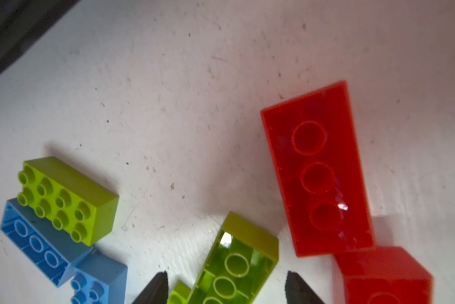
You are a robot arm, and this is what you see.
### From which side of the photo should a sideways-moving cover start so that the hollow-up red brick at (x=315, y=171) stays visible longer than the hollow-side-up lime brick at (x=230, y=287), right or left?
Left

### If this photo were placed immediately to the left of another photo, would the hollow-up red brick at (x=315, y=171) be closer to the join than to this photo's outer edge?
Yes

### Suppose the image is rotated 180 degrees. Which of the hollow-up red brick at (x=315, y=171) or the hollow-side-up lime brick at (x=230, y=287) would end up nearer the bottom edge?
The hollow-up red brick

